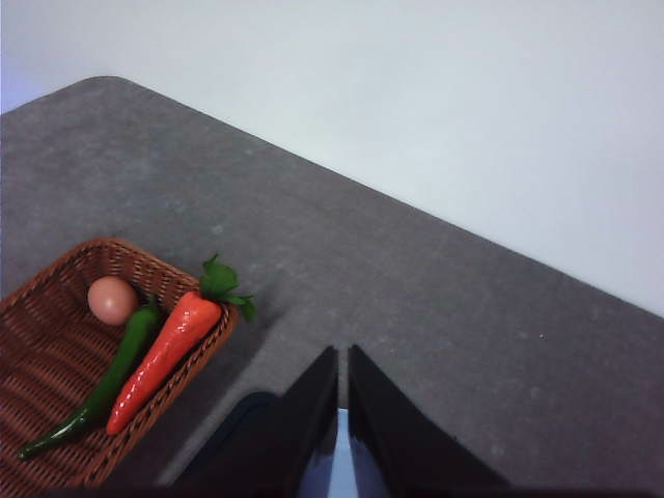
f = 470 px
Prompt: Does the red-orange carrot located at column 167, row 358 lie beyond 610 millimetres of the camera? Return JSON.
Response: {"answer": false}

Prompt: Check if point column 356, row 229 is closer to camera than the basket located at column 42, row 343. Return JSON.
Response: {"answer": false}

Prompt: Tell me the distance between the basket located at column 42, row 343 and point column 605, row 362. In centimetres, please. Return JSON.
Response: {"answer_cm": 60}

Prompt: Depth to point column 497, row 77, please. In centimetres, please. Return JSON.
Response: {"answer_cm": 52}

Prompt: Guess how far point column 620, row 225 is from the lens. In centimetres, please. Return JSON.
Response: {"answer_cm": 55}

